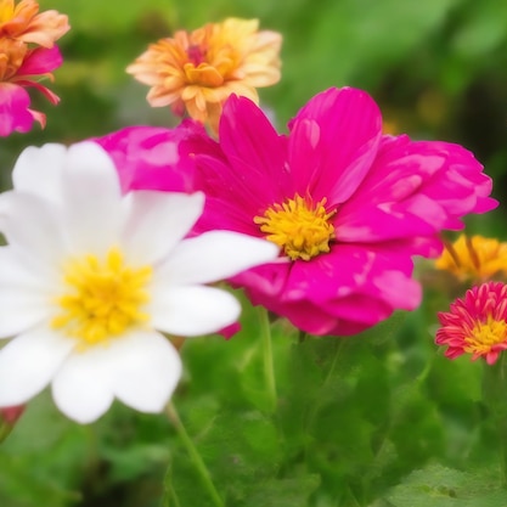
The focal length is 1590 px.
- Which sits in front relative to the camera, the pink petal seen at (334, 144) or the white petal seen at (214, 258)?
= white petal
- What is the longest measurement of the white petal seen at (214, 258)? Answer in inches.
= 1.0
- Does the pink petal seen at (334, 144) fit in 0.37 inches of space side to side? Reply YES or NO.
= NO
